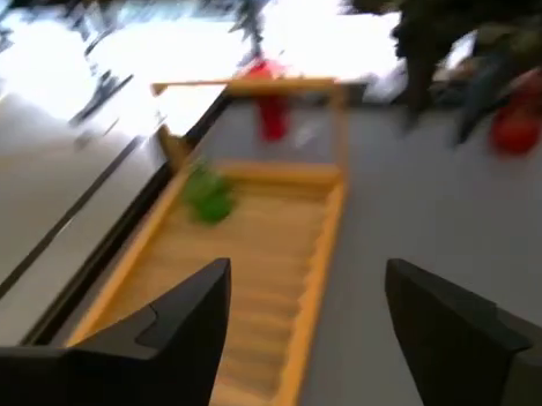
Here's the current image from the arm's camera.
pixel <6, 190> or pixel <108, 16> nearer camera - pixel <6, 190>
z offset pixel <105, 172> from pixel <127, 264> - 1.69 m
pixel <10, 243> distance from lens - 1.83 m
3D dist pixel <52, 142> to pixel <127, 264> - 2.48 m
pixel <67, 186> distance from viewpoint - 2.11 m
range pixel <108, 16> to pixel <67, 186> - 1.74 m
camera-to-pixel <52, 142> distance - 2.51 m
range pixel <105, 172> to pixel <6, 190> - 0.62 m
